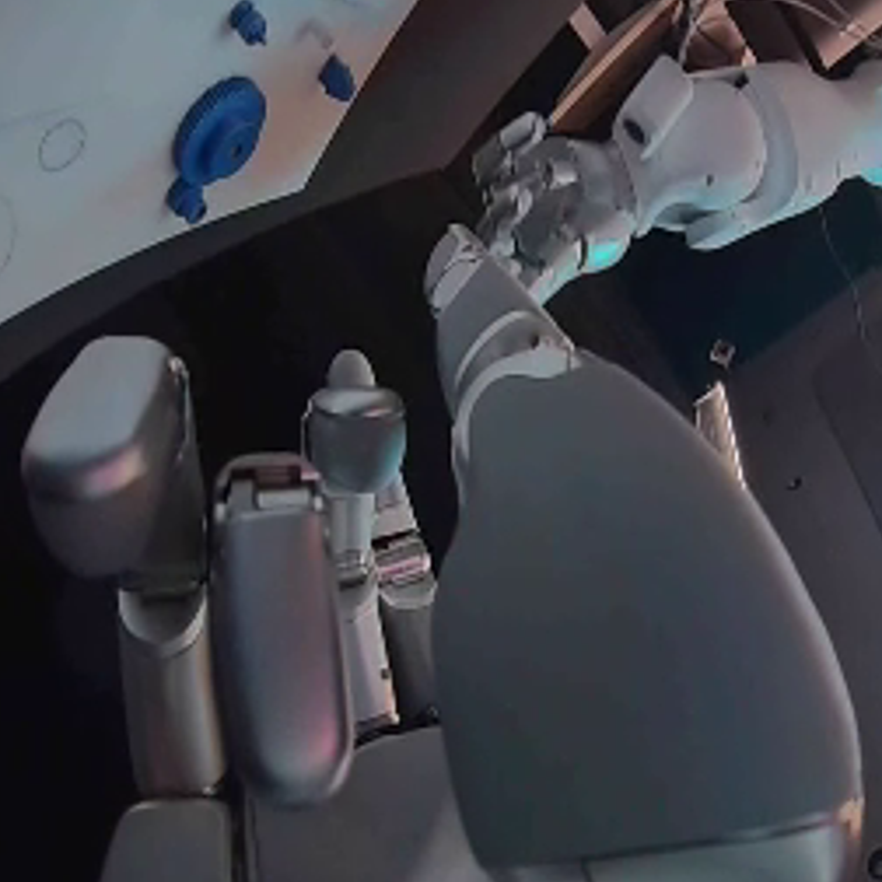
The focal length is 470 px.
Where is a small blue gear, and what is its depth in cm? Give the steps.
Pixel: (218, 131)
Endpoints: (194, 185), (247, 79)
Size in the image = √((247 − 194)² + (185 − 79)²) = 119 px
Physical size ≈ 5.8 cm
Depth = focal length × physical size / size in the image = 470 × 5.8 / 119 = 22.9 cm
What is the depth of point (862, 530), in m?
1.475
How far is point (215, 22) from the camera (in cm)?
17.0
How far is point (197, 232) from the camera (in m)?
0.304
